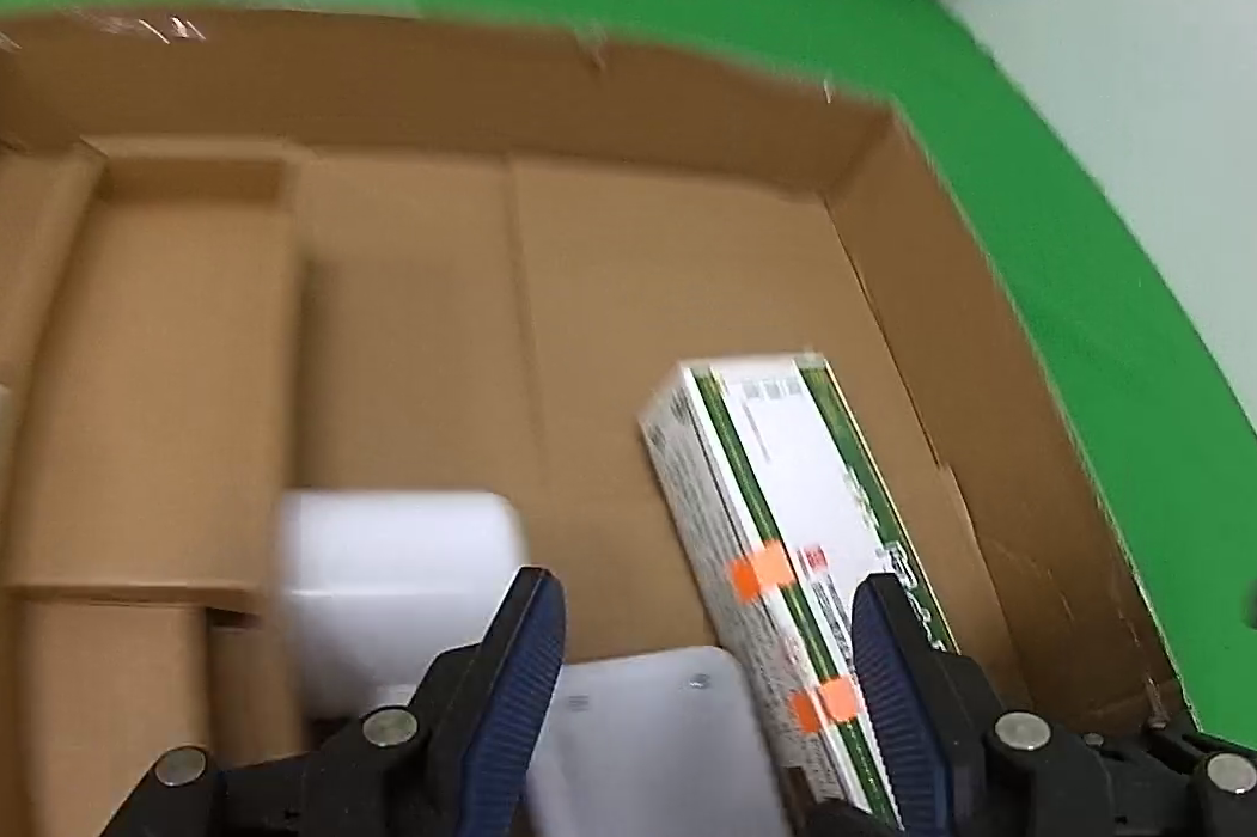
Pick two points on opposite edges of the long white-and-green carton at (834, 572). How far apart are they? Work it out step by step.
Actual size ~ 6.9 cm
Edges: (715, 626), (909, 539)
Size in the image = sqrt((909 - 715)**2 + (626 - 539)**2) = 213 px
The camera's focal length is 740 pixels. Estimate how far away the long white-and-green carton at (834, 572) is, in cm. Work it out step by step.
Distance = focal length * actual size / size in the image = 740 * 6.9 / 213 = 24.0 cm
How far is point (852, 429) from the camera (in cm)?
25.3
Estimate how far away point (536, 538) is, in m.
0.231
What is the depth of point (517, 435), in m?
0.249
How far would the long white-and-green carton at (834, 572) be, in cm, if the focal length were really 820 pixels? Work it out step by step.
Distance = focal length * actual size / size in the image = 820 * 6.9 / 213 = 26.6 cm
